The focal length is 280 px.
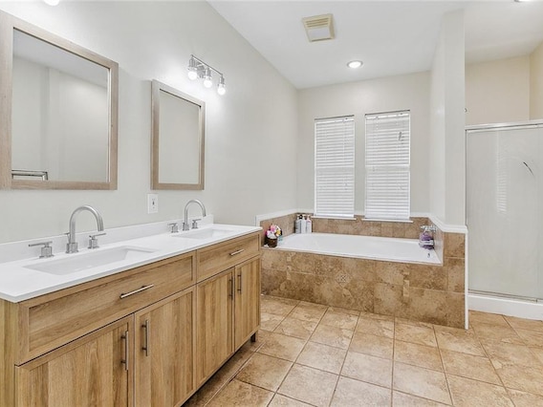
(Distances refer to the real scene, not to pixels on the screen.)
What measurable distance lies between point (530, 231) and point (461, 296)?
3.16ft

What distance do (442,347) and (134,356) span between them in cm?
205

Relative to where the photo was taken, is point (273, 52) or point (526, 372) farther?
point (273, 52)

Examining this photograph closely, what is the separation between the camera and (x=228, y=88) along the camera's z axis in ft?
8.22

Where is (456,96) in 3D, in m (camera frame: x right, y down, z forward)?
(1.56, -0.90, 2.27)

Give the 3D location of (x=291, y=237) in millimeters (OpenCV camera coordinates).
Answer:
(267, 453, 3672)

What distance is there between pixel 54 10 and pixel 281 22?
1772mm

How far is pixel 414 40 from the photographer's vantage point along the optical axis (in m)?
2.73

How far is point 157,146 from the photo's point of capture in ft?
5.92

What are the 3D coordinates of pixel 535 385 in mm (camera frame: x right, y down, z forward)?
(1545, 1064, 1557)

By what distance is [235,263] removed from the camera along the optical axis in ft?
5.77

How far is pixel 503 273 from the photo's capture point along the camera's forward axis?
8.36ft

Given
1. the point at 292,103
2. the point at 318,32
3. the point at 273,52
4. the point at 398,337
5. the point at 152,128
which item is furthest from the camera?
the point at 292,103

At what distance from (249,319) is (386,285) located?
1.35m

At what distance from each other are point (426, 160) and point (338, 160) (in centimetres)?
111

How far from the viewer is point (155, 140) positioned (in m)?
1.79

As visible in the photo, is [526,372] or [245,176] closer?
[526,372]

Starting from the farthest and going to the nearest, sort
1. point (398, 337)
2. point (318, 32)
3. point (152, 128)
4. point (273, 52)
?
point (273, 52), point (318, 32), point (398, 337), point (152, 128)

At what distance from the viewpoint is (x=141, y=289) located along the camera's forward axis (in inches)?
44.8

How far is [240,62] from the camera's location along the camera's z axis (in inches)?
106

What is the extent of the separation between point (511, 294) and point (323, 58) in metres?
3.08

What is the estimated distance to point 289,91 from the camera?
3.82 meters

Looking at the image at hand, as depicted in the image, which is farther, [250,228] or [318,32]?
[318,32]
